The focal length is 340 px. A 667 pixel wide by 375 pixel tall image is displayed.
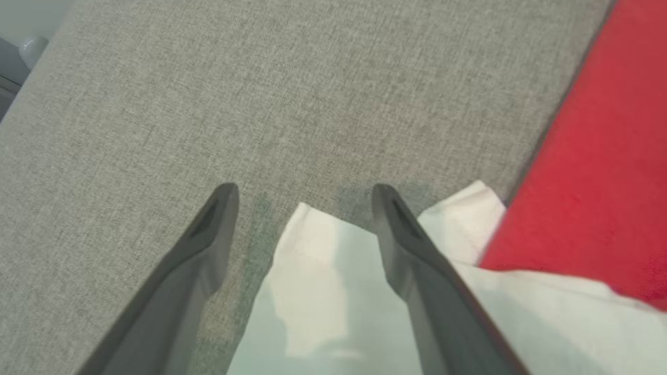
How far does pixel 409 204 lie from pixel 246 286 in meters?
0.068

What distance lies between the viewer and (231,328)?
12.3 centimetres

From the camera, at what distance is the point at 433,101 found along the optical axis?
0.135 meters

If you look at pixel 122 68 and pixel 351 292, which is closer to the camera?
pixel 351 292

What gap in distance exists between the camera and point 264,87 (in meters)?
0.141

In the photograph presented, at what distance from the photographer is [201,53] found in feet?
0.488

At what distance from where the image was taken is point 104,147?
14.4 cm

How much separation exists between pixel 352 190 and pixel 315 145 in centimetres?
2.3

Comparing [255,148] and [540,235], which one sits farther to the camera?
[255,148]

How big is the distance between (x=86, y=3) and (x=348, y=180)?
181mm

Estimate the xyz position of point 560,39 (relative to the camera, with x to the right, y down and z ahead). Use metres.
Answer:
(0.089, -0.058, 0.138)

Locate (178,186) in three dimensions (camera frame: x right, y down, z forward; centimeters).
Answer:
(-6.5, 0.0, 13.6)

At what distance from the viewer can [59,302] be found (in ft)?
0.430

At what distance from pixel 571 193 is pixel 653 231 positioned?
2.4cm

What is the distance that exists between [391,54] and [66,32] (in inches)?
7.03

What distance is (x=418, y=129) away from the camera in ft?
0.436

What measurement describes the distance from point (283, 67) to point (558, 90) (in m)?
0.107

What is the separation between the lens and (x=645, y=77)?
0.120 metres

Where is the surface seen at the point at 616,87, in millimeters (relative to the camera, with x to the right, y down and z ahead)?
(96, -34, 121)

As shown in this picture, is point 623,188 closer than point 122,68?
Yes

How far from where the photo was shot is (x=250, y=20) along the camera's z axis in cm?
14.9

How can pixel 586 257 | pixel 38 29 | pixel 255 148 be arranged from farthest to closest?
pixel 38 29, pixel 255 148, pixel 586 257

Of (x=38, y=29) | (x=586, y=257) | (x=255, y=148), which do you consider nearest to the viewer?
(x=586, y=257)
